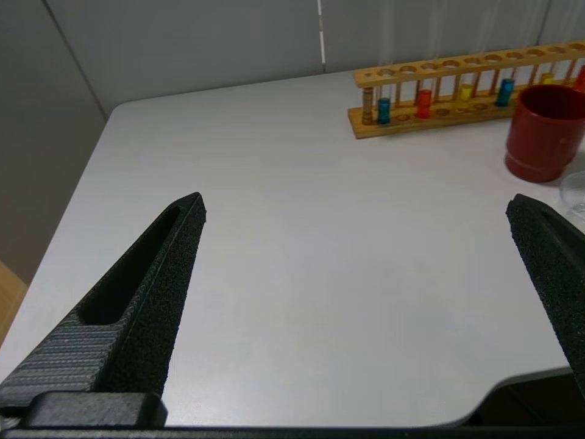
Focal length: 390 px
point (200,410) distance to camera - 0.320 m
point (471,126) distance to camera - 0.525 m
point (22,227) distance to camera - 0.925 m
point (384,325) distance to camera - 0.347 m
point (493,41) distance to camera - 0.692 m
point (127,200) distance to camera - 0.516 m
